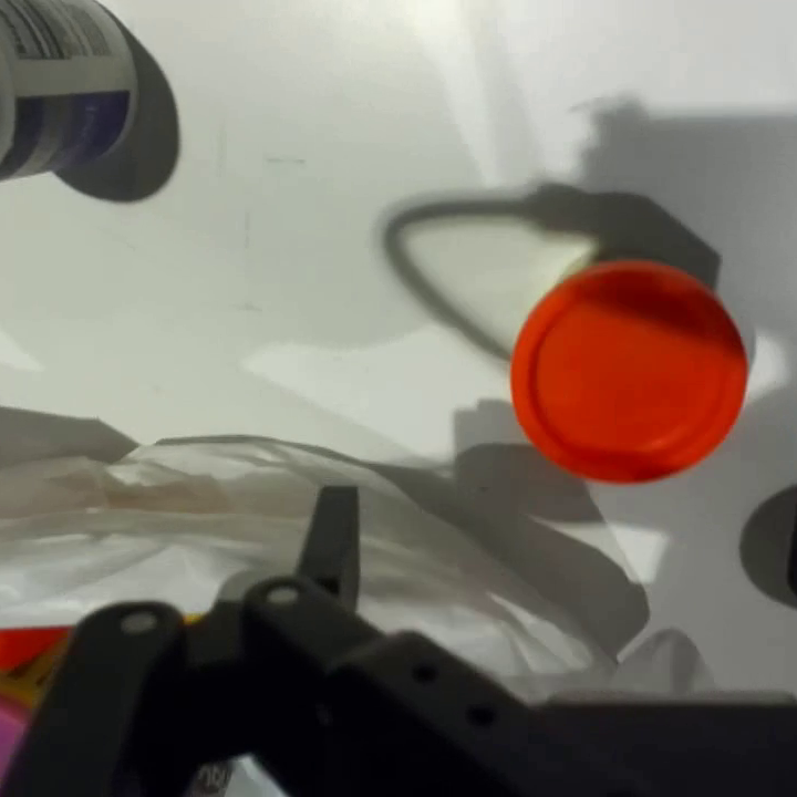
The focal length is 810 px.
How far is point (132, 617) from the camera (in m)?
0.106
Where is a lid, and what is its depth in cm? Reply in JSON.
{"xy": [630, 355], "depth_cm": 18.0}
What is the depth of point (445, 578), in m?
0.208
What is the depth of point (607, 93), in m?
0.204
